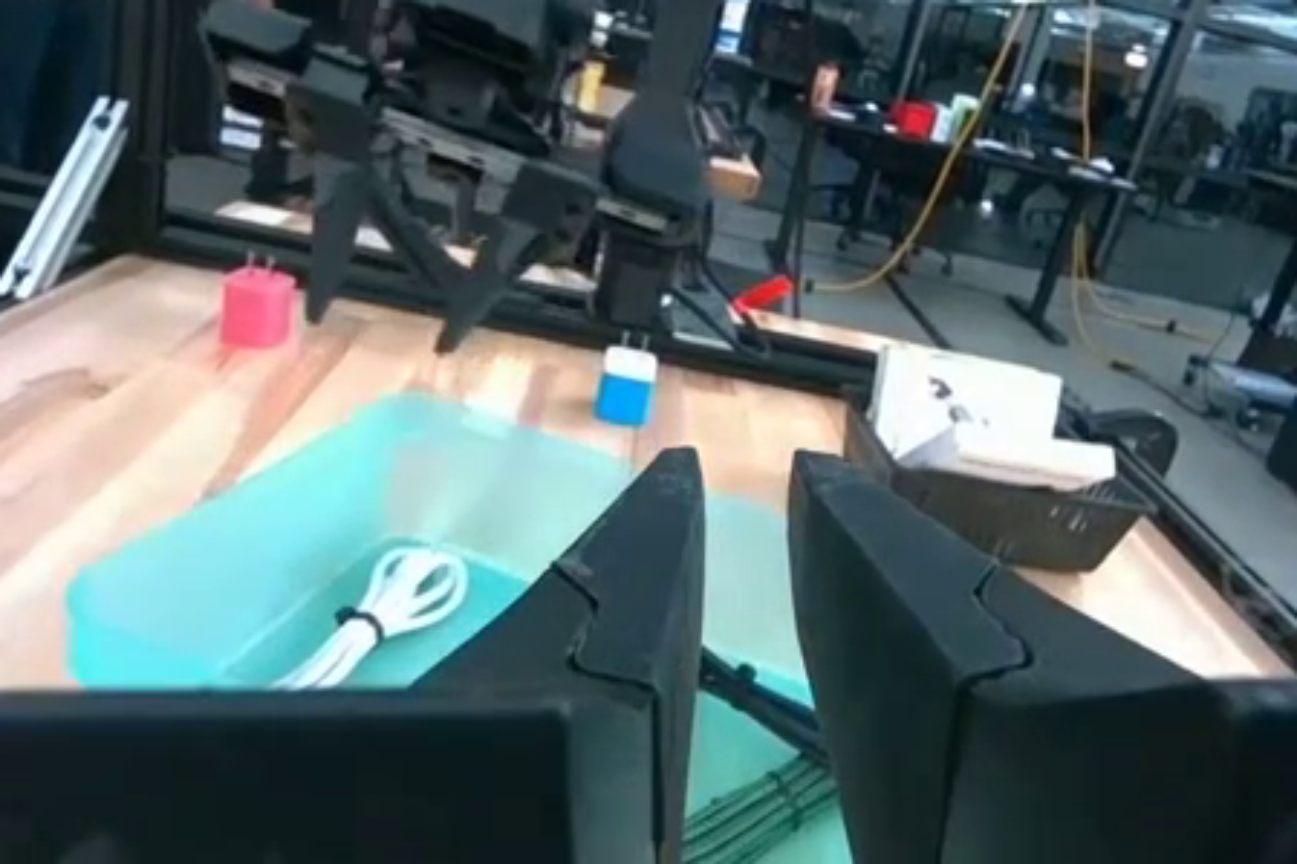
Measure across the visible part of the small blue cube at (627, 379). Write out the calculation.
Actual span ≈ 4.6 cm
Edges: (620, 424), (632, 350)
Span in the image = √((632 - 620)² + (424 - 350)²) = 75 px
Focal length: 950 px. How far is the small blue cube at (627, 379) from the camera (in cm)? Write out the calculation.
Distance from the camera = focal length × actual span / span in the image = 950 × 4.6 / 75 = 58.3 cm
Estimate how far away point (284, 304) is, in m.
0.578
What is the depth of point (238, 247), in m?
0.677
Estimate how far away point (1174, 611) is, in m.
0.516
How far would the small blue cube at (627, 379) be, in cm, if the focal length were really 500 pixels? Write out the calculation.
Distance from the camera = focal length × actual span / span in the image = 500 × 4.6 / 75 = 30.7 cm
